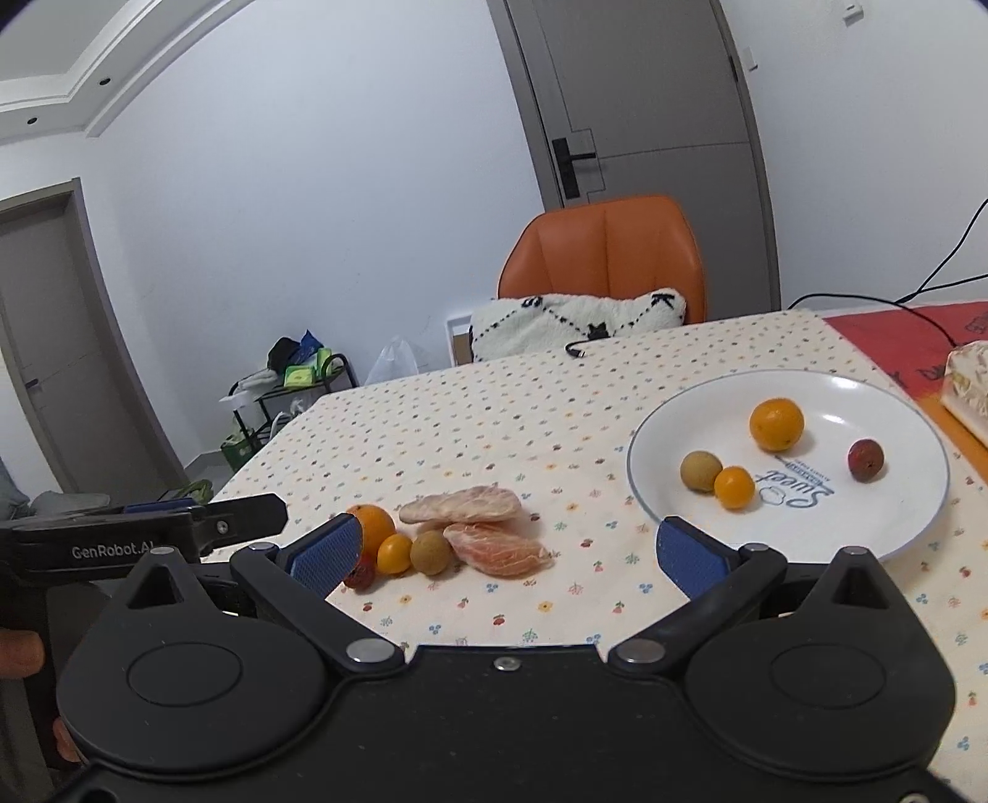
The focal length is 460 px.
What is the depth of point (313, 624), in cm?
6.1
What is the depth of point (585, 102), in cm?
143.3
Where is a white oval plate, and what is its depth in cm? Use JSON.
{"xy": [807, 508], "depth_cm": 23.2}
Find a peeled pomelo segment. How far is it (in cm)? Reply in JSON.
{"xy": [499, 553], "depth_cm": 25.9}
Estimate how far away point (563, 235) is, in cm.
102.0
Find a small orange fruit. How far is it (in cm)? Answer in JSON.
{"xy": [777, 422], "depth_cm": 27.3}
